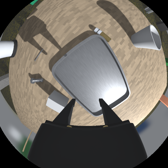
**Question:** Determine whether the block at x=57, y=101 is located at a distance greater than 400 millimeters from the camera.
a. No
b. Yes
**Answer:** a.

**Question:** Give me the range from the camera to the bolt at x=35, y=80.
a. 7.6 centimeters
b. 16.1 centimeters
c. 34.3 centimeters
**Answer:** b.

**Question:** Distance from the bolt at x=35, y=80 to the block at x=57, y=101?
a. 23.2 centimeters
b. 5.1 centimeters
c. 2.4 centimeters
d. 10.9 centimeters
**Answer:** d.

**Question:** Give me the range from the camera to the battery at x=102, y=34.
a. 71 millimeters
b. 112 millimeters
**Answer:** b.

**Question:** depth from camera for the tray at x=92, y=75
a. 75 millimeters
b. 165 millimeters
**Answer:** b.

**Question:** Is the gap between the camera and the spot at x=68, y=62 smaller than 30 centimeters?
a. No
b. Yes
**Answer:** b.

